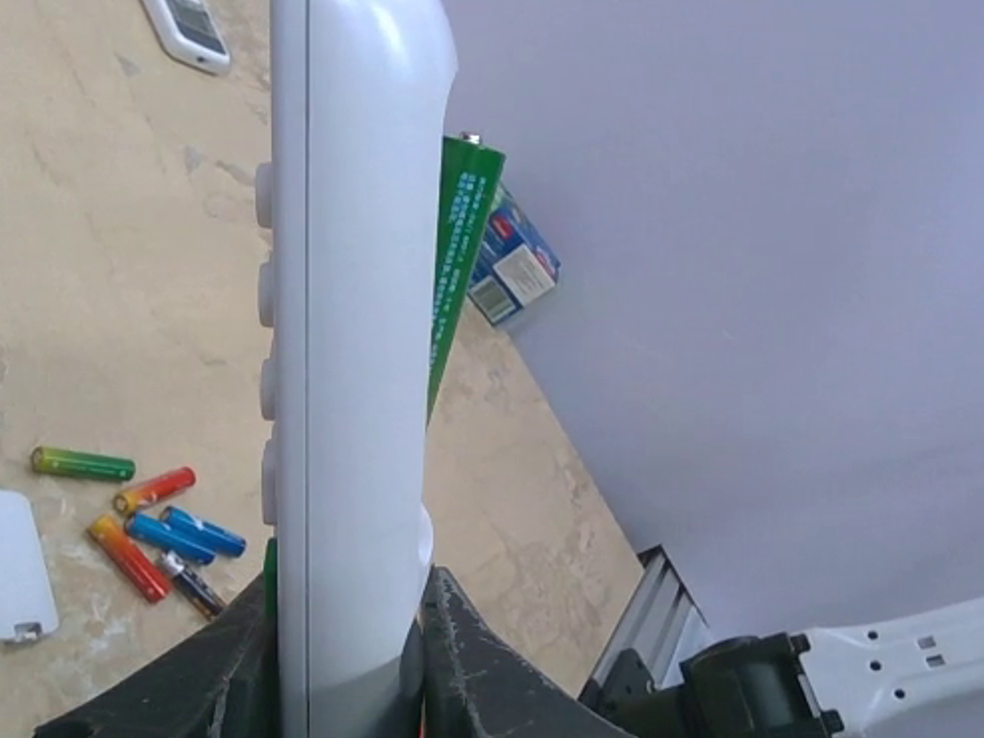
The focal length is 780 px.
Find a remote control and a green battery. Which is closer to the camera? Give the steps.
Remote control: at (188, 36), depth ~ 53.6 cm
Green battery: at (56, 461), depth ~ 32.0 cm
Depths: 32.0 < 53.6
Closer to the camera: green battery
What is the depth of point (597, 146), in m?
0.738
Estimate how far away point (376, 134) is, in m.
0.077
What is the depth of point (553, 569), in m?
0.627
